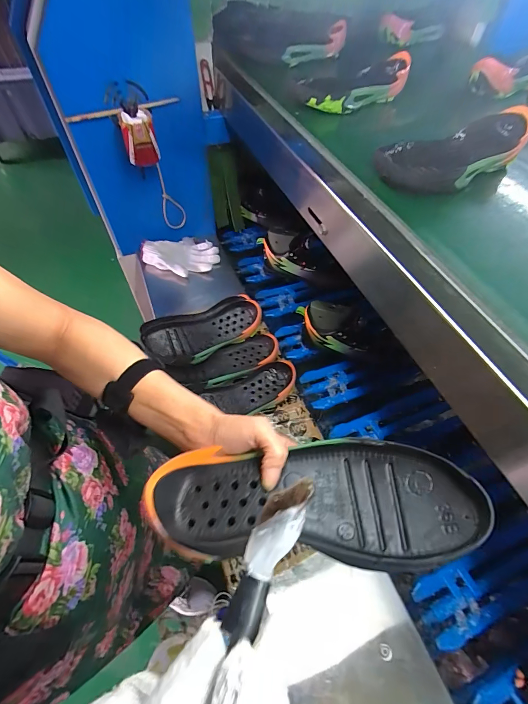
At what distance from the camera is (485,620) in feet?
1.71

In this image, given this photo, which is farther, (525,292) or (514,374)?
(525,292)

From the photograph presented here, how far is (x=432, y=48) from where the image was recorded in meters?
0.82

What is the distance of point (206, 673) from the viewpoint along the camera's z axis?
14.7 centimetres

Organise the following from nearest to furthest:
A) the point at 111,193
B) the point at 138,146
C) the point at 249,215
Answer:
the point at 138,146 < the point at 111,193 < the point at 249,215

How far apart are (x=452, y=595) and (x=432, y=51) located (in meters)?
1.17

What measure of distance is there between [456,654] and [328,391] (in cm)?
75.6

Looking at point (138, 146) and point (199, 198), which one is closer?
point (138, 146)

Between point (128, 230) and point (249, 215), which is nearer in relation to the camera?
point (128, 230)

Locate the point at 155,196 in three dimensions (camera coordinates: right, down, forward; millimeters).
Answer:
(-273, -392, 846)

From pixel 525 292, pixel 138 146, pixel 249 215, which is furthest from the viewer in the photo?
pixel 249 215

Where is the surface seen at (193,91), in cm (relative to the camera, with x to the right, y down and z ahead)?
(-15.2, -56.5, 72.6)

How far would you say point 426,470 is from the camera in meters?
0.27

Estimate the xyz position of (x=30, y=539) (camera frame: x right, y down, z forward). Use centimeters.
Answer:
(-20.1, 16.1, 28.9)

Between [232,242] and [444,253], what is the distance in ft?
2.41

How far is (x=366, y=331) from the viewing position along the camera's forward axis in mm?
707

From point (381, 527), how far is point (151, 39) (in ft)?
3.04

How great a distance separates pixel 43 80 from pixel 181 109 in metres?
0.27

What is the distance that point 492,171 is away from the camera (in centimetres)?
48.7

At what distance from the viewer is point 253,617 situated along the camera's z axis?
0.530ft

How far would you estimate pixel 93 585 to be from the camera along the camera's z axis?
0.35 metres

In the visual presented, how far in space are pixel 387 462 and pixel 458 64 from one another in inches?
42.96

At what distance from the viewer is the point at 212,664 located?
0.15 meters
